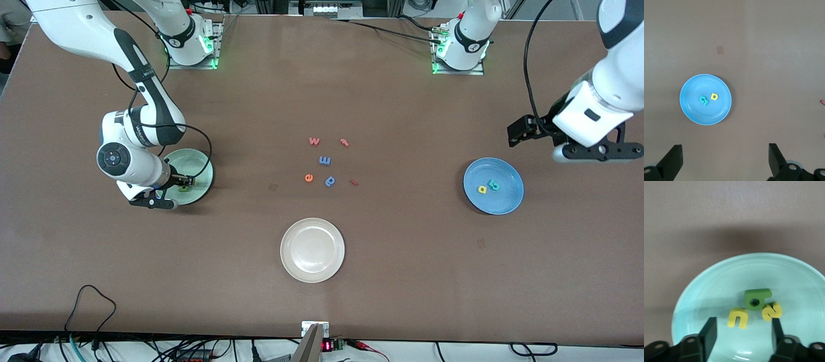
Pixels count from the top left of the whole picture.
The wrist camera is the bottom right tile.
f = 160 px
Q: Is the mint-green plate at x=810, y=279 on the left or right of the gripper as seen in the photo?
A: right
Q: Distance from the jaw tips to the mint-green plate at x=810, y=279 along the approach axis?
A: 0.029 metres
